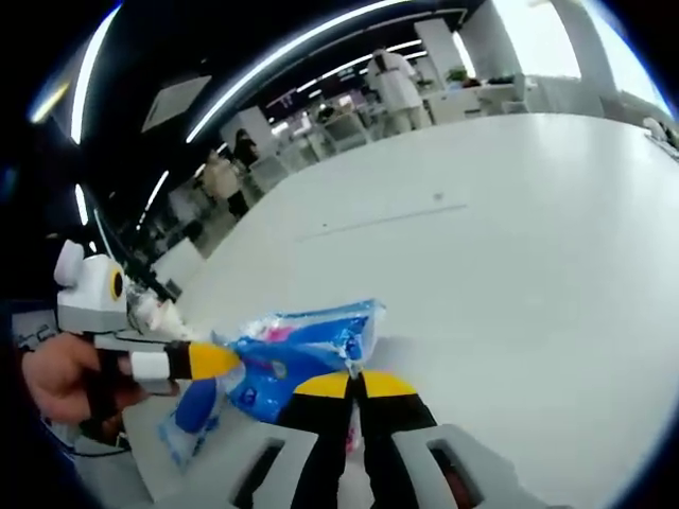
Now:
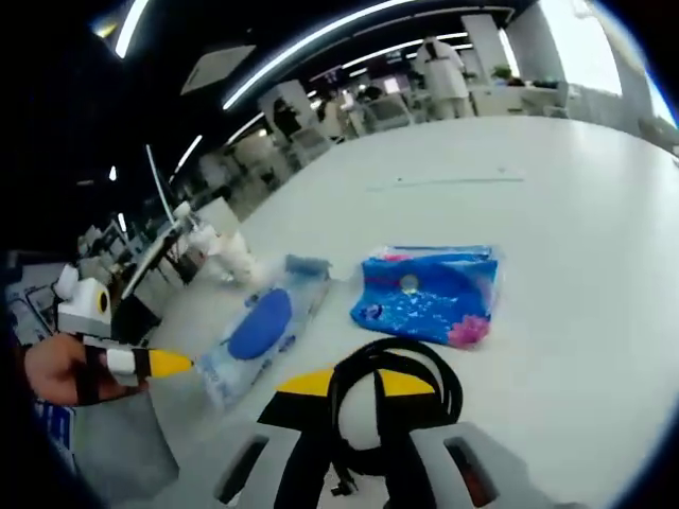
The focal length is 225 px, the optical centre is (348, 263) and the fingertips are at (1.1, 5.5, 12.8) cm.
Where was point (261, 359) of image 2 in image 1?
[197, 435]
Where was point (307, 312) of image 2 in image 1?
[221, 396]
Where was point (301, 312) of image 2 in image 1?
[219, 395]
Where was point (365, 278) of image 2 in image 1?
[243, 361]
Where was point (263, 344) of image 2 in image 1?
[198, 418]
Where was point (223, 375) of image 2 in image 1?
[174, 445]
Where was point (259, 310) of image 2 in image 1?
[192, 388]
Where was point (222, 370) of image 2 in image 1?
[173, 440]
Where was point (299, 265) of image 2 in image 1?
[220, 341]
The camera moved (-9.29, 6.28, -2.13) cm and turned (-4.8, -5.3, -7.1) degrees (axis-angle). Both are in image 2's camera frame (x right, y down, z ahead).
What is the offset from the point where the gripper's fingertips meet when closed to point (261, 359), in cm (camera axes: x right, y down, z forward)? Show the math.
In image 1: (197, 435)
Lens distortion: too large to triangulate
Depth ≈ 21.2 cm
Right of the camera ≈ -9.3 cm
Down from the camera ≈ 10.3 cm
From the fingertips = (right, down, depth) − fingertips = (-9.3, 10.3, 21.2) − (1.1, 5.5, 12.8) = (-10.4, 4.8, 8.4) cm
Between the fingers? no
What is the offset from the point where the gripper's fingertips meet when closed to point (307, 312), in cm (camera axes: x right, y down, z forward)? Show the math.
In image 1: (221, 396)
Lens distortion: too large to triangulate
Depth ≈ 23.4 cm
Right of the camera ≈ -4.5 cm
Down from the camera ≈ 5.2 cm
From the fingertips = (right, down, depth) − fingertips = (-4.5, 5.2, 23.4) − (1.1, 5.5, 12.8) = (-5.6, -0.3, 10.6) cm
Between the fingers? no
